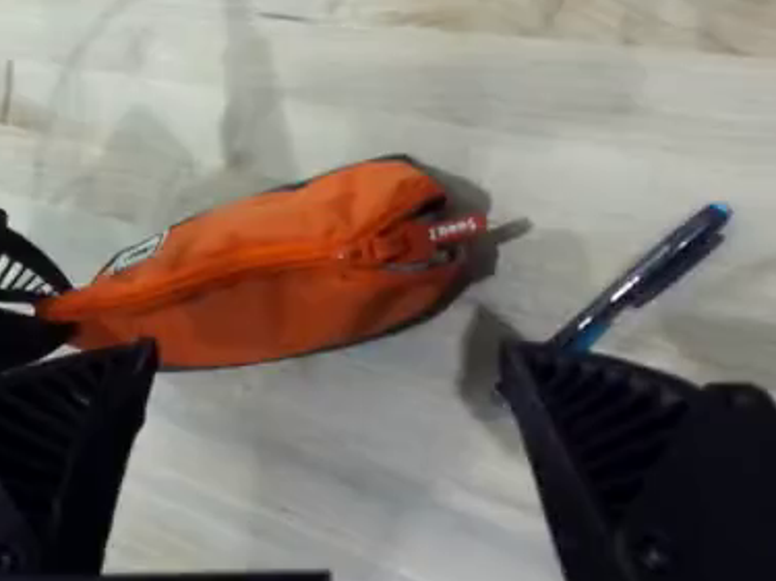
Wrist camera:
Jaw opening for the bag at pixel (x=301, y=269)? 0.08 meters
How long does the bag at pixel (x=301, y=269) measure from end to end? 0.21 meters
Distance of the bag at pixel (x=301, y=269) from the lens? 0.33 meters
